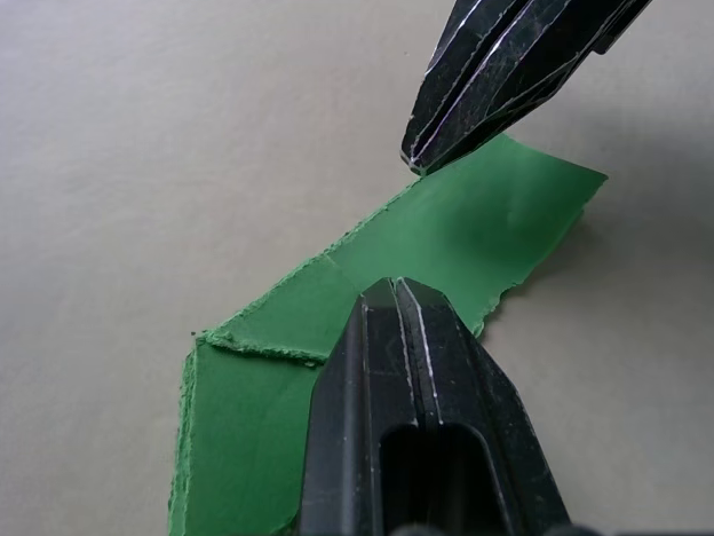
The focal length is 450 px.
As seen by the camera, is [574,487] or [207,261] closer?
[574,487]

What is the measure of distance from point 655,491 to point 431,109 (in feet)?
0.323

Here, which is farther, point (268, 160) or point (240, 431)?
point (268, 160)

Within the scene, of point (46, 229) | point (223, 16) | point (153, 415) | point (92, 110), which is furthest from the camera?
point (223, 16)

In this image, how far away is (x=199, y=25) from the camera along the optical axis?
6.60 inches

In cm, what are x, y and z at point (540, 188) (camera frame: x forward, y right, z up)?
(13.6, 5.6, 2.4)

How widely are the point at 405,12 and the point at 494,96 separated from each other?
0.380 ft

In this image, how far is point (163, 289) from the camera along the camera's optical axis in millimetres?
110

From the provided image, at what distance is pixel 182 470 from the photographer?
3.35 inches

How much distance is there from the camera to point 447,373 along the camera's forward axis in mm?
64

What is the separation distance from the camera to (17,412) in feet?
0.301

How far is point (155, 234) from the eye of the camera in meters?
0.119

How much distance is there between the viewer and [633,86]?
6.76 inches

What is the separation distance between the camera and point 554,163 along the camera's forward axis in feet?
0.467

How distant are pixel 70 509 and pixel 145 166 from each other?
0.089m

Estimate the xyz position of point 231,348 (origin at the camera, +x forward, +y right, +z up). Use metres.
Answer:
(0.094, -0.026, -0.017)

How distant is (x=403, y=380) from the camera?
62 mm

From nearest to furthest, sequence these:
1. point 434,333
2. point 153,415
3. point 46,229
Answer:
point 434,333, point 153,415, point 46,229

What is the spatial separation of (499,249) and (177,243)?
0.283 ft

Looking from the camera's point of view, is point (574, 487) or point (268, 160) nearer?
point (574, 487)

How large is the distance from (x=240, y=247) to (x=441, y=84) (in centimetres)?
6.4

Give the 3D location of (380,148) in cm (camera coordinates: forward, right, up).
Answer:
(14.5, 0.7, 3.8)

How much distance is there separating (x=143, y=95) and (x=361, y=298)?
112mm
